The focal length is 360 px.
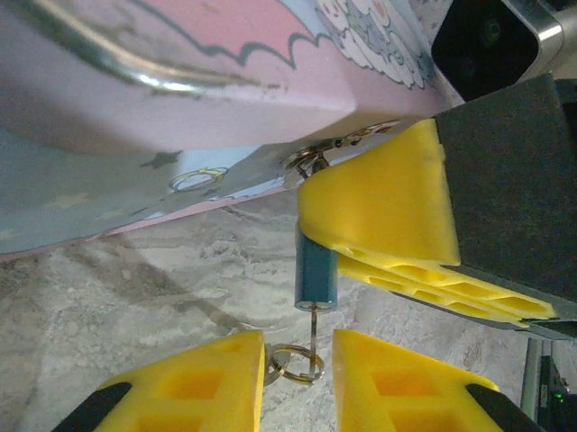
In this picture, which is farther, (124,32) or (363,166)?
(363,166)

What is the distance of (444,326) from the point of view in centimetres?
25.7

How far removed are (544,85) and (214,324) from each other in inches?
4.43

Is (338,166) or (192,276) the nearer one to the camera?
(338,166)

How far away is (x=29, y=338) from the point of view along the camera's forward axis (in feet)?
0.26

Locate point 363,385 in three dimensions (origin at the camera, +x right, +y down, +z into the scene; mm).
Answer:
(13, 31, 64)

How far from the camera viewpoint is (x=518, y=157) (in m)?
0.08

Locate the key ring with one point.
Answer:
[297, 364]

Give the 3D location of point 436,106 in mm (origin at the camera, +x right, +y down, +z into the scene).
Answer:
(53, -40, 129)

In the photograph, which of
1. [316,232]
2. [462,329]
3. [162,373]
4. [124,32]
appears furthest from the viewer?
[462,329]

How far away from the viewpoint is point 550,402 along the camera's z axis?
15.12 inches

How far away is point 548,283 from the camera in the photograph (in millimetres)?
67

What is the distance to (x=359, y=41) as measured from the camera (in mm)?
87

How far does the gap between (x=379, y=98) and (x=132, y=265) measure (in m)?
0.08

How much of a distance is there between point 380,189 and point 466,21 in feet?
0.32

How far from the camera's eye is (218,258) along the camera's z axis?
12.7 cm

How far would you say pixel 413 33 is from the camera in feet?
0.46
